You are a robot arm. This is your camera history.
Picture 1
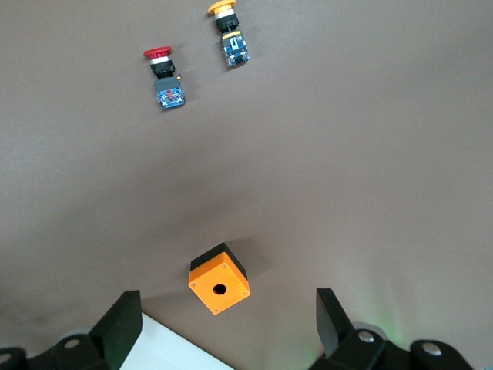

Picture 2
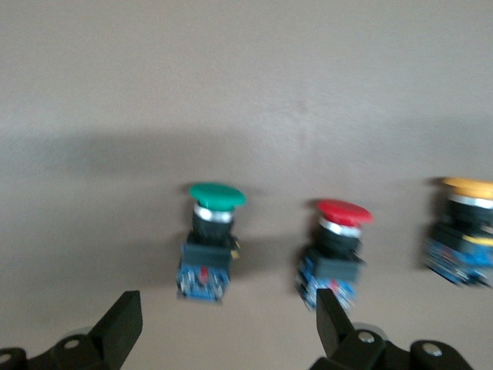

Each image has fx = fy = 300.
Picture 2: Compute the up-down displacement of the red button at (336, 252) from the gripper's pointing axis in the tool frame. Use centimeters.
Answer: 0.6 cm up.
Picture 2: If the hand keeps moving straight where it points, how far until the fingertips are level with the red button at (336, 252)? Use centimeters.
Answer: Around 4.9 cm.
